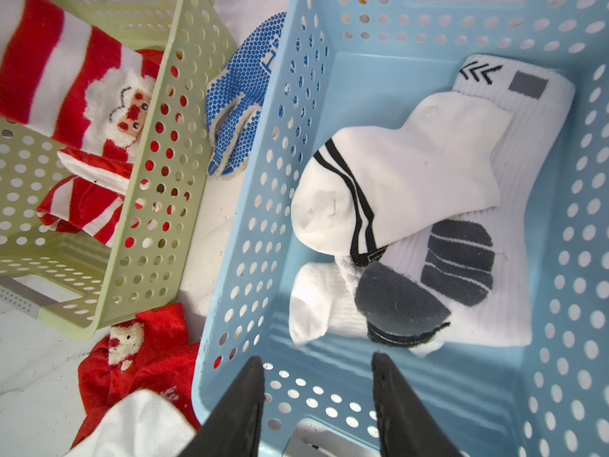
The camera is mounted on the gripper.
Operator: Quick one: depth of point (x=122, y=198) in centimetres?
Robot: 28.5 cm.
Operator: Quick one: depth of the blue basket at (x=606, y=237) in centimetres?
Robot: 13.2 cm.
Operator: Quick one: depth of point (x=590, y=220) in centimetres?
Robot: 14.4 cm.
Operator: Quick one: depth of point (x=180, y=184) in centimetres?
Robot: 24.3 cm.
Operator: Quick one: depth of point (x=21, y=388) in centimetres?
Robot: 33.9 cm.
